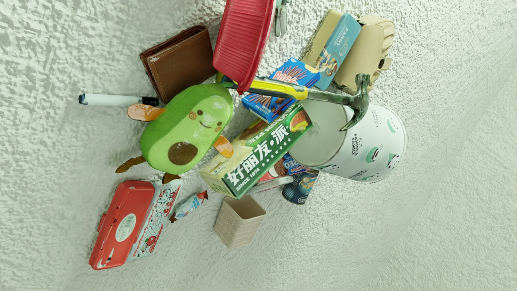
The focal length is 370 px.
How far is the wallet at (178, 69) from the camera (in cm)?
63.1
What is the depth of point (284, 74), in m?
0.78
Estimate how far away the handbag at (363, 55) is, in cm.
92.9
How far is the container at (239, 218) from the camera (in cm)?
95.4
